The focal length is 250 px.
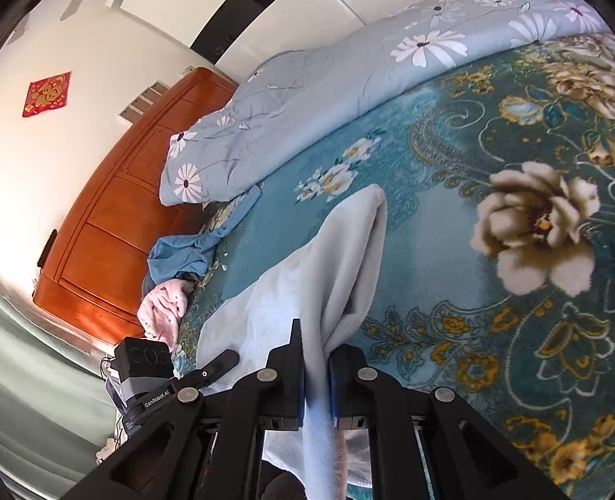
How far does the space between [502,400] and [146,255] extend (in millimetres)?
1164

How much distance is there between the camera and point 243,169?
81.5 cm

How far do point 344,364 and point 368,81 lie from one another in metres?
0.593

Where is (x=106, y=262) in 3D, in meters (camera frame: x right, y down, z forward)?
(-0.822, 0.042, 0.789)

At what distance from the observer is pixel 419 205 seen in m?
0.298

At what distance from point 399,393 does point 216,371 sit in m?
0.204

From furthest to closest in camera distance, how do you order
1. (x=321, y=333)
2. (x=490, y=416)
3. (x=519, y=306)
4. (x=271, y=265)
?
(x=271, y=265) → (x=519, y=306) → (x=490, y=416) → (x=321, y=333)

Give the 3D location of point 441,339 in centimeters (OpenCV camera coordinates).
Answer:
(12.5, 8.2, 20.1)

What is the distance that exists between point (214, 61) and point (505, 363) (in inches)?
92.02

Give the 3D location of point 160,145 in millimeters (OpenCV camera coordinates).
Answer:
(-751, -542, 1051)

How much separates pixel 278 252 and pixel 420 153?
1.057 feet

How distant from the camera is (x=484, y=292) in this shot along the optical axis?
189 millimetres

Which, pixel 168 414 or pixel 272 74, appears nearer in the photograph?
pixel 168 414

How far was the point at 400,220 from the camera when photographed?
1.020ft

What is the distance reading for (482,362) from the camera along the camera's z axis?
16.2 cm

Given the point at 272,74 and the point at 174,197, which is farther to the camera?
the point at 272,74

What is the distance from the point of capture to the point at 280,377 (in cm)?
7.5

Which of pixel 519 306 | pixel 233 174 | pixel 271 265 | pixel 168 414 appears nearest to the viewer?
pixel 168 414

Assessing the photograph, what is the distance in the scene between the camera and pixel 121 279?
0.822 meters

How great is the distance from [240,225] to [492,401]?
72.6 cm

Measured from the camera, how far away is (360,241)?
0.110 metres

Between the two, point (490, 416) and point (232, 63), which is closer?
point (490, 416)

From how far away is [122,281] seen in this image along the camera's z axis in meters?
0.825
